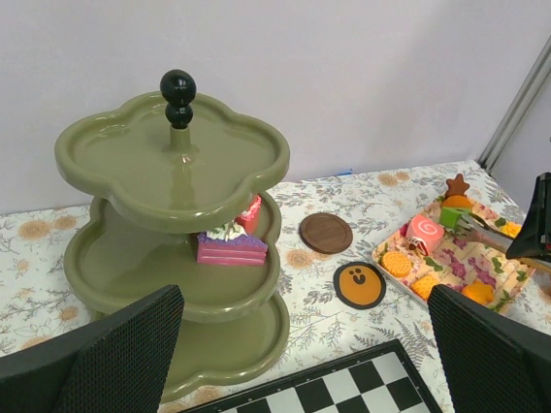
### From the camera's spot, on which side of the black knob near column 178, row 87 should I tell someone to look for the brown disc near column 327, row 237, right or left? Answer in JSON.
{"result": "right"}

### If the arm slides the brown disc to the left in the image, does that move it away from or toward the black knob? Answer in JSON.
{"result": "toward"}

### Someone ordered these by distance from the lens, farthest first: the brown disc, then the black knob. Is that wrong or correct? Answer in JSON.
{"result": "correct"}

